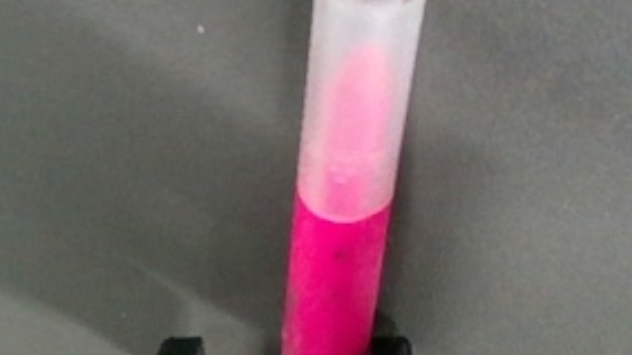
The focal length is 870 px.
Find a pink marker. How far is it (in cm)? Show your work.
Position in the image: (340, 291)
Endpoints: (288, 267), (379, 278)
Apparent size = √((379 - 288)² + (278 - 267)²) = 92 px
True size ≈ 1.5 cm
Depth = focal length · true size / apparent size = 870 · 1.5 / 92 = 14.2 cm
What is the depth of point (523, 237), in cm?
14.5
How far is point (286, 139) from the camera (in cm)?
14.2
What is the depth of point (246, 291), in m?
0.160
